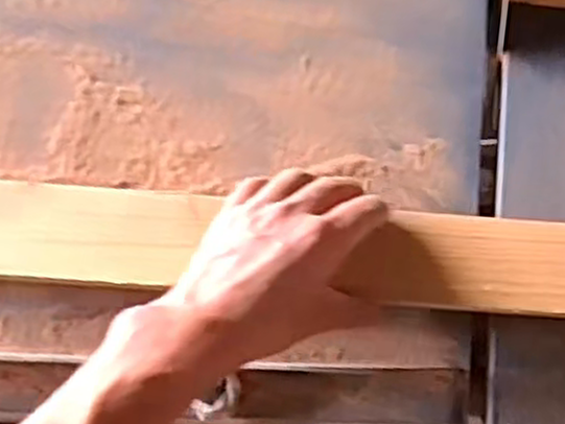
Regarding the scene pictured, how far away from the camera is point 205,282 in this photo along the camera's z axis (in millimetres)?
459

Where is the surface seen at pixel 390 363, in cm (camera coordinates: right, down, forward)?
(7.4, 10.5, 54.2)

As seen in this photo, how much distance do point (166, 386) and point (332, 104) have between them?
0.244m

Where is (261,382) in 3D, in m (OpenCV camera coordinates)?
(-0.012, 0.116, 0.552)

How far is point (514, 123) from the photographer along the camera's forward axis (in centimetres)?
55.7

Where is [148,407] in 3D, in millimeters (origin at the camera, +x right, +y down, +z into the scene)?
(-63, 97, 417)

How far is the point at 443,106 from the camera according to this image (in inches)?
22.26

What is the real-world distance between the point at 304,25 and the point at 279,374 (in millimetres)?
249

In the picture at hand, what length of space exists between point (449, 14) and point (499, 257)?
0.192 metres

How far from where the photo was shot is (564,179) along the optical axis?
54.2 centimetres

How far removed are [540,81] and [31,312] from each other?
0.384 metres

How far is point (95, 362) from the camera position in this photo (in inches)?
17.00

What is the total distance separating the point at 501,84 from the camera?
0.562m

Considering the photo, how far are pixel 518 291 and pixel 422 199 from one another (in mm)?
103

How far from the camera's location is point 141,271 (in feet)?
1.772

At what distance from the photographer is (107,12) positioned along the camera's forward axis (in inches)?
24.12

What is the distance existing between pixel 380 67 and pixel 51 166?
237mm

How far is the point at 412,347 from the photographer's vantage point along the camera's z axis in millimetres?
544
